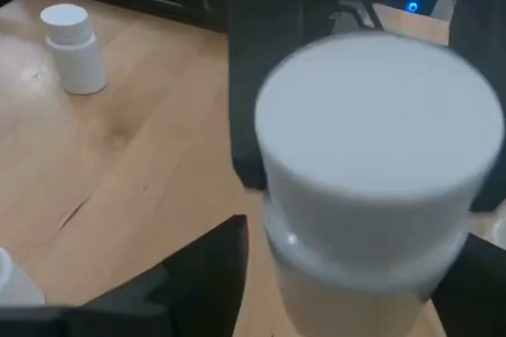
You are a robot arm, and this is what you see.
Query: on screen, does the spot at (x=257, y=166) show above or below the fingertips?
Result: Above.
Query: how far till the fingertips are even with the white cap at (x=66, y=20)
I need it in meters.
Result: Roughly 0.24 m.
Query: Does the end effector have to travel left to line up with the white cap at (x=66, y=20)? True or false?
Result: true
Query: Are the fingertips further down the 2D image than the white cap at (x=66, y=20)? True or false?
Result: True.
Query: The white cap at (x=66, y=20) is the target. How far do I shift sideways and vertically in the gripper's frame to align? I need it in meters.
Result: Left: 0.20 m; up: 0.07 m.
